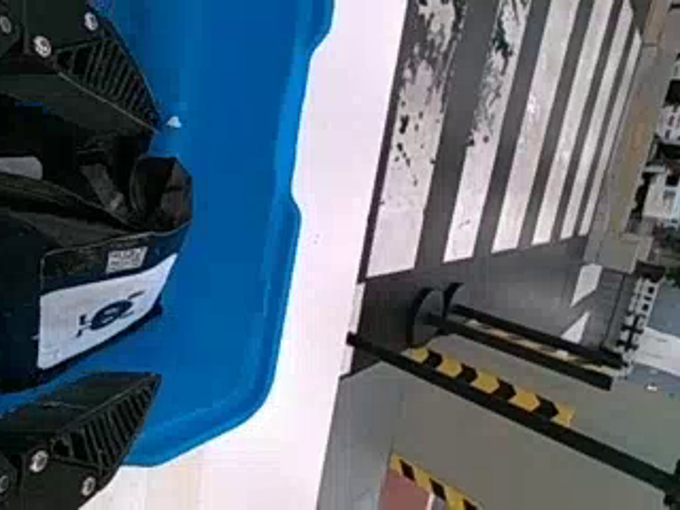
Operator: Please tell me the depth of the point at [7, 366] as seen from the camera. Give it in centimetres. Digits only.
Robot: 19.1
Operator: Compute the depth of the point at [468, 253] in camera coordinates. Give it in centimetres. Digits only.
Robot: 276.8
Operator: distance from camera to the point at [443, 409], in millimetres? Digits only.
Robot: 2379
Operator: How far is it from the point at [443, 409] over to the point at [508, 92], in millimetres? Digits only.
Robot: 1764
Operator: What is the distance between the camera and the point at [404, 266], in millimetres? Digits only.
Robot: 2178
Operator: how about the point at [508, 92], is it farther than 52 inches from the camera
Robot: Yep
